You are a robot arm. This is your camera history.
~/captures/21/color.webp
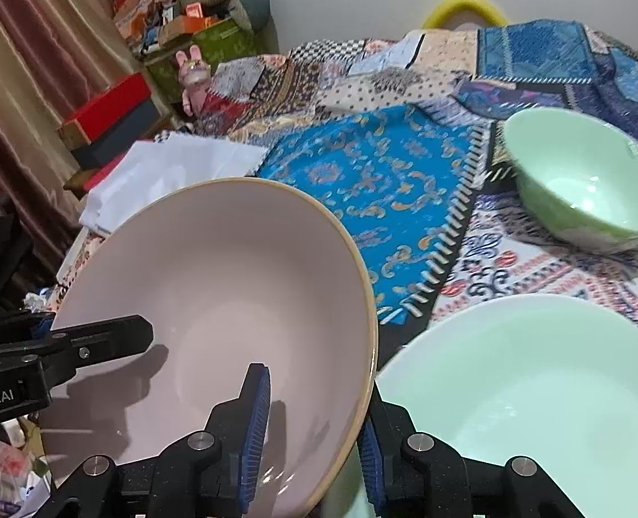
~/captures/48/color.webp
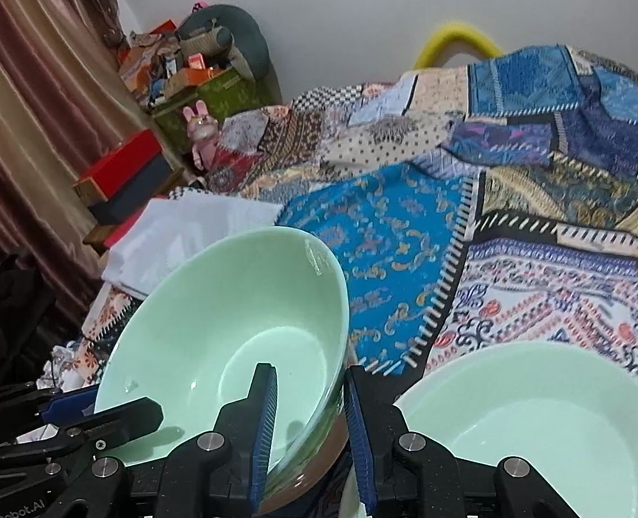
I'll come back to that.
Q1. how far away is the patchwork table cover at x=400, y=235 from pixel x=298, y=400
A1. roughly 22.3 centimeters

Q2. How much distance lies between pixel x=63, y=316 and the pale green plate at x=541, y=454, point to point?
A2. My estimate is 178.8 centimeters.

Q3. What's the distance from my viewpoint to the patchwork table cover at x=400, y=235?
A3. 33.4 centimeters or so.

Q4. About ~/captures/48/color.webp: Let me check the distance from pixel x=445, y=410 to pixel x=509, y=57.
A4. Roughly 79.4 centimeters.

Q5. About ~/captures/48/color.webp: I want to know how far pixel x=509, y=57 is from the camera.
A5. 60.7 centimeters, roughly.

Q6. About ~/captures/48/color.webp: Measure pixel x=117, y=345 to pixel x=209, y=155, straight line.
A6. That's roughly 92.8 centimeters.

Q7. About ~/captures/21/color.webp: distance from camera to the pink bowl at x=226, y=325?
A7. Roughly 16.3 centimeters.

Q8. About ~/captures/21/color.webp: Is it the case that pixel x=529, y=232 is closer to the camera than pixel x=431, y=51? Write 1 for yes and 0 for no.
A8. 1

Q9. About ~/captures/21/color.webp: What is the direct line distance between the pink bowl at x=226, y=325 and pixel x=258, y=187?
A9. My estimate is 6.7 centimeters.

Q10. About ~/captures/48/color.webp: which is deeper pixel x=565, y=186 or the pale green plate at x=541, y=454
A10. I'd go with pixel x=565, y=186.

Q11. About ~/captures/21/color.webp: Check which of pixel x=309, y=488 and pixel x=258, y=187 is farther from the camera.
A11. Pixel x=258, y=187, I'd say.

